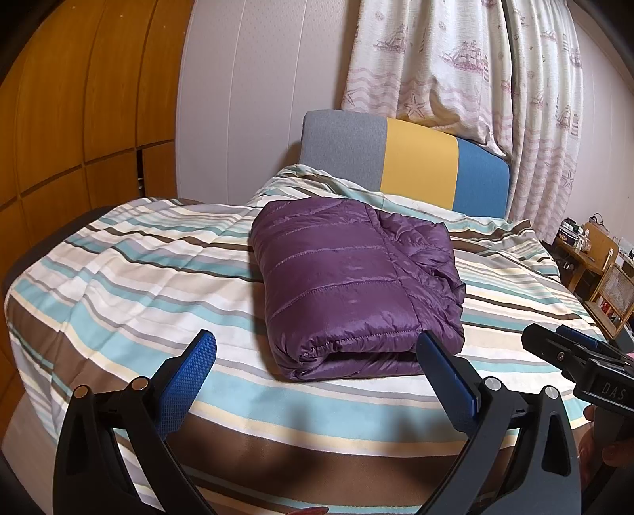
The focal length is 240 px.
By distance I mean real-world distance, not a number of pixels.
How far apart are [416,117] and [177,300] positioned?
1.30 m

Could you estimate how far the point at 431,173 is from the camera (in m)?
1.01

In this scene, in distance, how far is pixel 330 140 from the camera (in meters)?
1.01

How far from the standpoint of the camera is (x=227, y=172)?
1.44 meters

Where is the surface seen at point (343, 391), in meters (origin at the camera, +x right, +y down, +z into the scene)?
(0.025, 0.124, 0.218)

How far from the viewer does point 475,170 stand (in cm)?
99.3

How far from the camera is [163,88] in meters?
1.01

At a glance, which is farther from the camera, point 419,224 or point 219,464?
point 419,224

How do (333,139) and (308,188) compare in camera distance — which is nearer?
(308,188)

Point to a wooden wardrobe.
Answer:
(79,119)

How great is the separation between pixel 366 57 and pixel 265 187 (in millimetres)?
915

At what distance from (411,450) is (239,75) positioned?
1.73 metres

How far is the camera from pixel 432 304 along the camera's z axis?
0.24 metres

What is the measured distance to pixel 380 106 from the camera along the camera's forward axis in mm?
1080

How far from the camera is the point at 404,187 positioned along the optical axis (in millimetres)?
1038

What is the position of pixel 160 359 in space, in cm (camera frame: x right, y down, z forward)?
(-17.0, 10.2, 21.1)

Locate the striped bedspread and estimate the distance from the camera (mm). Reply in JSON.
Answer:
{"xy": [131, 277], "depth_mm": 322}

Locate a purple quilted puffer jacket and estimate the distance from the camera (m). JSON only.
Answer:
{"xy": [349, 285], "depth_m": 0.224}

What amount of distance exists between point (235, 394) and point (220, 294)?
0.15m

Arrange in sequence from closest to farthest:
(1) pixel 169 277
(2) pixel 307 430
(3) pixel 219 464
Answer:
(3) pixel 219 464 < (2) pixel 307 430 < (1) pixel 169 277
